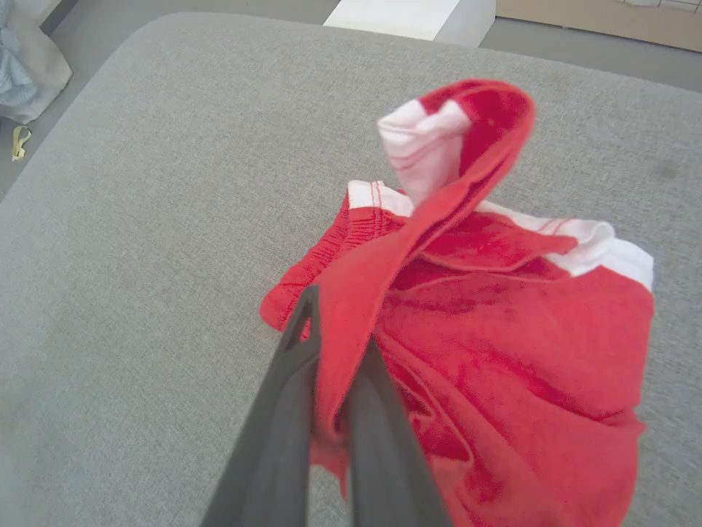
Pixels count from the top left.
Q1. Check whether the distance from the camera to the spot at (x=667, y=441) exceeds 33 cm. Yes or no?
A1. no

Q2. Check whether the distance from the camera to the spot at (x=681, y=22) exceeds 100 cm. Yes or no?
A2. no

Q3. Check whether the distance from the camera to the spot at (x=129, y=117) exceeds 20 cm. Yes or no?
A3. yes

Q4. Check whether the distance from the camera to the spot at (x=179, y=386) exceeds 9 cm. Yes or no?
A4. yes

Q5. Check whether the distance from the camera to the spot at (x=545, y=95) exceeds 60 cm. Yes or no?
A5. no

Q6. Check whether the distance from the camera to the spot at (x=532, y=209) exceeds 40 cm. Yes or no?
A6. no

